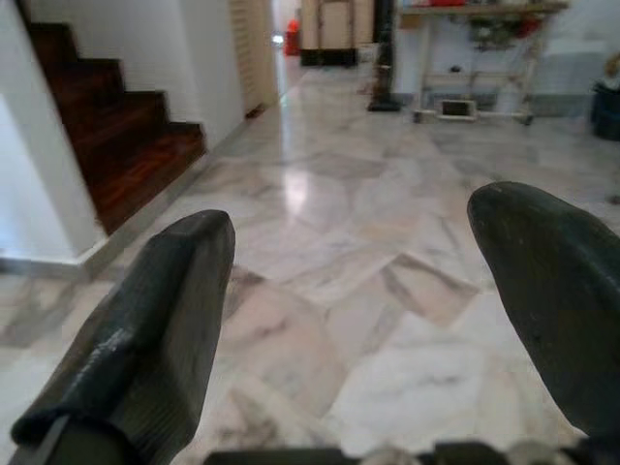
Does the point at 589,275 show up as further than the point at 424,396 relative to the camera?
No

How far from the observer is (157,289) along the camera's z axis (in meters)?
0.062

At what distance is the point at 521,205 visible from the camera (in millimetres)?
84

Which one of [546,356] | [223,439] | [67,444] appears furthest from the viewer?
[223,439]

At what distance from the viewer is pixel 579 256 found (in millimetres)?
66

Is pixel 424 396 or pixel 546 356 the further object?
pixel 424 396

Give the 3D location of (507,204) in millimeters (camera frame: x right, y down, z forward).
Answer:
(46, -5, 89)

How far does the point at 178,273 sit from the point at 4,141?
134.0 cm

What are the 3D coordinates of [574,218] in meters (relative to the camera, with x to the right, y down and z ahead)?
(0.050, -0.002, 0.073)

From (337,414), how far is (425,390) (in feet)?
0.724

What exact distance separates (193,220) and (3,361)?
1318 millimetres

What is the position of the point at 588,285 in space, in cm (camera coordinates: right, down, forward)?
(4.6, 0.9, 6.3)

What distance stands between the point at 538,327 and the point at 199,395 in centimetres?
6.8

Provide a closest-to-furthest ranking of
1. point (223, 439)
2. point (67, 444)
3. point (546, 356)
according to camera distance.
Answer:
point (67, 444), point (546, 356), point (223, 439)

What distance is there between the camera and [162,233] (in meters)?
0.076

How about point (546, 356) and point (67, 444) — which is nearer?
point (67, 444)

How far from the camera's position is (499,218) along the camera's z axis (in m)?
0.091

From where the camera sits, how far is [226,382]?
97.8 cm

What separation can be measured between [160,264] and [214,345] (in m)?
0.024

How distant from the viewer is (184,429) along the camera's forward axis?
0.071m

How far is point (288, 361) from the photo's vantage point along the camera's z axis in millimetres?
1018

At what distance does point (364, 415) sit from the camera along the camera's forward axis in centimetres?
89.4

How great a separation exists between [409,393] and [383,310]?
27.2cm
